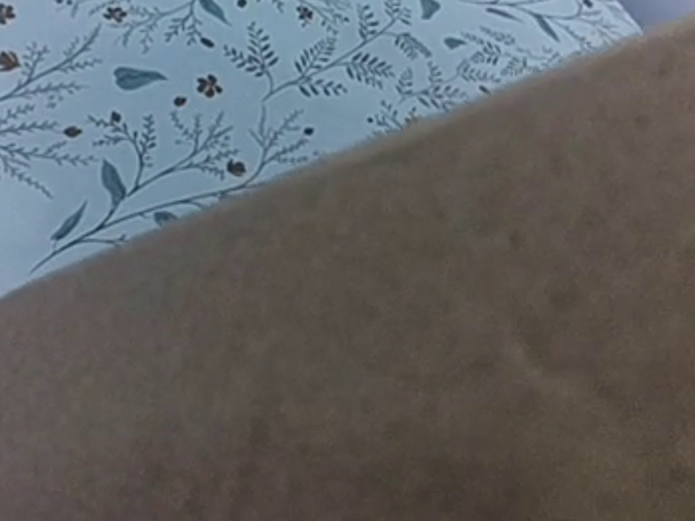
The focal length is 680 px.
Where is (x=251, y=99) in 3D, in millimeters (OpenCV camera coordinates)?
(-61, -101, 417)

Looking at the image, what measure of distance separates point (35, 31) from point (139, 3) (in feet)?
0.246

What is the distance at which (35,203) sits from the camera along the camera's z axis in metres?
0.332

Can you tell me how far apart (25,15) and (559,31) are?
0.462 m

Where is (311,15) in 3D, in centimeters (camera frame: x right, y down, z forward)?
(-2.6, -17.7, 47.1)

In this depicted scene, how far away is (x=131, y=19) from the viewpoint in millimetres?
407

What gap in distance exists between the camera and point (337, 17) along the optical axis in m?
0.480

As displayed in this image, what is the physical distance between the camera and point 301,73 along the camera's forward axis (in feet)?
1.450

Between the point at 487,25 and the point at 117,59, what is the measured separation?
1.039ft

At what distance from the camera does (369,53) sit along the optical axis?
0.476 m

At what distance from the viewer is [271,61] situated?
1.432ft

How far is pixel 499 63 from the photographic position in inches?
20.89

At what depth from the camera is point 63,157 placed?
1.146 ft

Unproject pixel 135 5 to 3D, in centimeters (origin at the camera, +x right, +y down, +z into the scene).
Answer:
(-14.1, -16.5, 41.2)

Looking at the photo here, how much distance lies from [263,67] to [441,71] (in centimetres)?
14.4

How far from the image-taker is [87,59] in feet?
1.250
